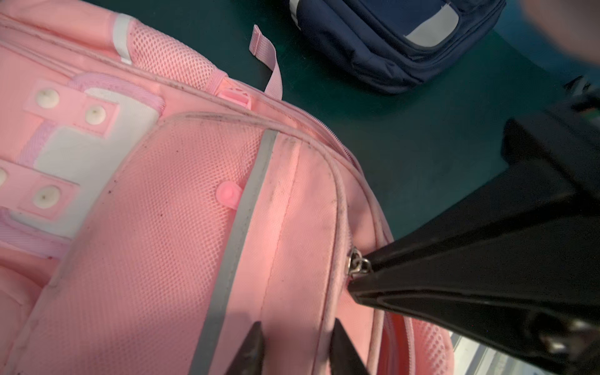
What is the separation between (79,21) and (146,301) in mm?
169

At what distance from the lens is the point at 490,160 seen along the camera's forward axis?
0.27m

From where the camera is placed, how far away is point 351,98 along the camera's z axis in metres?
0.25

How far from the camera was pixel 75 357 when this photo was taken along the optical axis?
0.08 m

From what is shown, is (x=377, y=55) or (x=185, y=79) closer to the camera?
(x=185, y=79)

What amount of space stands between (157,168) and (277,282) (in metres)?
0.09

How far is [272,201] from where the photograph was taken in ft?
0.36

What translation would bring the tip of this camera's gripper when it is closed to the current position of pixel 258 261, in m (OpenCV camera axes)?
(-0.018, -0.020, 0.003)

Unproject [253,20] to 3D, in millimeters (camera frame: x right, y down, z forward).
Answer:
(-53, -194, 252)

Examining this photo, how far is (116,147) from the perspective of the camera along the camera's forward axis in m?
0.13

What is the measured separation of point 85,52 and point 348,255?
20.0cm

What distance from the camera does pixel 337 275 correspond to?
0.301 ft

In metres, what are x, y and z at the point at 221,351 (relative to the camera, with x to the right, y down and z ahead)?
(-0.031, 0.061, 0.086)

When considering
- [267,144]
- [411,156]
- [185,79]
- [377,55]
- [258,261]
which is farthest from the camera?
[411,156]

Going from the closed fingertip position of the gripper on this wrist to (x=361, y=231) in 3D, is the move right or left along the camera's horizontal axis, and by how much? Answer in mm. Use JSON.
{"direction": "right", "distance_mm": 36}

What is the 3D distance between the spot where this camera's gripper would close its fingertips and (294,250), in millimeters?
25

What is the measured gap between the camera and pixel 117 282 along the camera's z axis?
0.303ft

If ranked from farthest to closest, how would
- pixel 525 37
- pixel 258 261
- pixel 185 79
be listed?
pixel 525 37
pixel 185 79
pixel 258 261

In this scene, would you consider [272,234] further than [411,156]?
No

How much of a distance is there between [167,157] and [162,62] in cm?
7.2

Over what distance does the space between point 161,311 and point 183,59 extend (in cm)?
14.8

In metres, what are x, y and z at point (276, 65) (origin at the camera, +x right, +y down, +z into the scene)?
(-0.023, -0.131, 0.229)

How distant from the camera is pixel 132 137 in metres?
0.13

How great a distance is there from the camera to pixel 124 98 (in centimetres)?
13.5

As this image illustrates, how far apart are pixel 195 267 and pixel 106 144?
0.09m

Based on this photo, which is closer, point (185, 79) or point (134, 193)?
point (134, 193)
